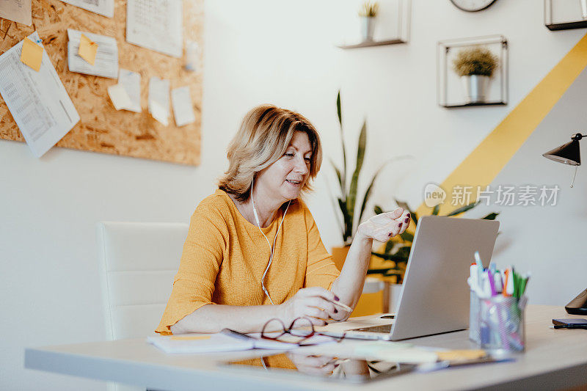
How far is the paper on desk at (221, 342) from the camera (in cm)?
116.9
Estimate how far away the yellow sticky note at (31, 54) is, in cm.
237.5
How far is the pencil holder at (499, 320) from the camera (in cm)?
116.5
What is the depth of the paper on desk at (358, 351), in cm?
111.2
